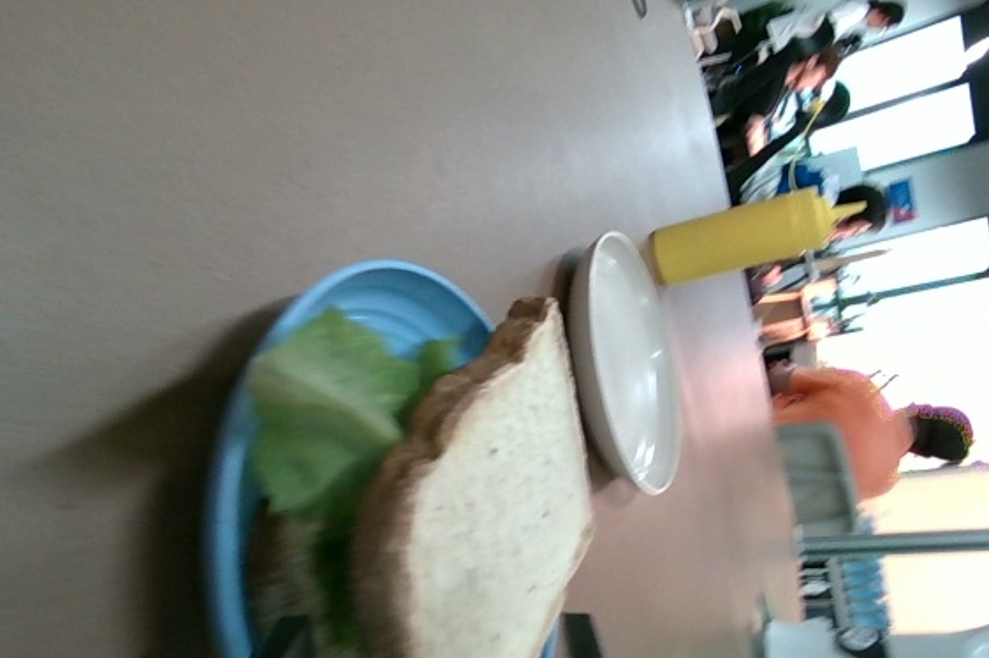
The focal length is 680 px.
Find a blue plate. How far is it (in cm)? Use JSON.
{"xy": [396, 298], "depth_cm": 27.1}
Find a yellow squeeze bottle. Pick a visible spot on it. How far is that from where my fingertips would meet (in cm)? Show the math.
Where the fingertips would meet: pixel (439, 647), depth: about 16.4 cm
Yellow squeeze bottle: pixel (780, 227), depth: about 67.7 cm
Forward = object depth - fingertip depth = 67.7 - 16.4 = 51.3 cm
Right of the fingertips: about 30.8 cm
Down from the fingertips: about -22.4 cm
Total distance = sqrt(forward^2 + right^2 + down^2) = sqrt(51.3^2 + 30.8^2 + (-22.4)^2) = 63.9 cm
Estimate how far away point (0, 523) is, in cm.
14.9
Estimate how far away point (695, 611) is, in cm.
64.3
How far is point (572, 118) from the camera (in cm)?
57.1
